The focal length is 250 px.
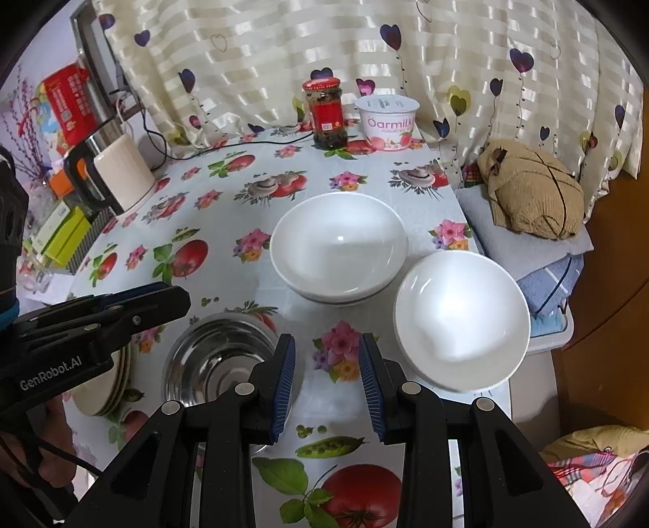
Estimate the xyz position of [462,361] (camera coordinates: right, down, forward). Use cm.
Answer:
(11.8, 7.3, 18.1)

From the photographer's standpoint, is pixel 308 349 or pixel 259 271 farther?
pixel 259 271

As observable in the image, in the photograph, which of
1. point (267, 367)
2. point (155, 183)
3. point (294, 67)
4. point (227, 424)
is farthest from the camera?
point (155, 183)

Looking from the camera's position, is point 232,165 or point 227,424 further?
point 232,165

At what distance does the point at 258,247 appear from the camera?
0.304 m

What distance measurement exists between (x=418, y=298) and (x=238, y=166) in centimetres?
43.6

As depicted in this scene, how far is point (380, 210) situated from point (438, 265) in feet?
0.230

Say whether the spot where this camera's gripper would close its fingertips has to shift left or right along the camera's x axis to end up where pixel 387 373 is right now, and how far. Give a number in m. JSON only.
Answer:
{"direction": "right", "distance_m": 0.022}

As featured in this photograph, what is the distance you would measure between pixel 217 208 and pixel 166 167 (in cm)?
39.4

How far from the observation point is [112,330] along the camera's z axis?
0.253ft

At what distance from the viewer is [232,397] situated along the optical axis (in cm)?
7.2

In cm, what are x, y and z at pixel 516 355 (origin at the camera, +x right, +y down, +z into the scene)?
(13.7, 5.6, 13.2)

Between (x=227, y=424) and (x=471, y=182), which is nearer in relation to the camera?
(x=227, y=424)

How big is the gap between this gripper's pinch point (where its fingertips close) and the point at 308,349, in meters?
0.098

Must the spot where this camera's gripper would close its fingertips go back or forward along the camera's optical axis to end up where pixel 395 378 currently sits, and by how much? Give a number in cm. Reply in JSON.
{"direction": "back", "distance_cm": 4.5}

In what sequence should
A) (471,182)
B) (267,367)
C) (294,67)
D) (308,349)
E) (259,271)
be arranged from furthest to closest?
1. (471,182)
2. (294,67)
3. (259,271)
4. (308,349)
5. (267,367)

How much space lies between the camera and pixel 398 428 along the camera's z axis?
63 mm

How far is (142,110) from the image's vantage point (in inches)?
15.50

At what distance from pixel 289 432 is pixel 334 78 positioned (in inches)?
19.34

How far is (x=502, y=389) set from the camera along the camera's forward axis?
16.1 centimetres

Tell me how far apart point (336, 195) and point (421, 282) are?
111 mm

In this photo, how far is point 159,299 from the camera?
11.6 centimetres

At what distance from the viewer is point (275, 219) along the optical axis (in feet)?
1.081

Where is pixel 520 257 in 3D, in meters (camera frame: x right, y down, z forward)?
(0.416, -0.039, 0.407)

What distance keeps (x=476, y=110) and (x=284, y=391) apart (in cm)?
61.7

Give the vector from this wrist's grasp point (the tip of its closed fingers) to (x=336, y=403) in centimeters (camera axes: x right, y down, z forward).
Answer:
(0.9, 7.0, 6.0)

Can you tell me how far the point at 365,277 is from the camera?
0.712ft
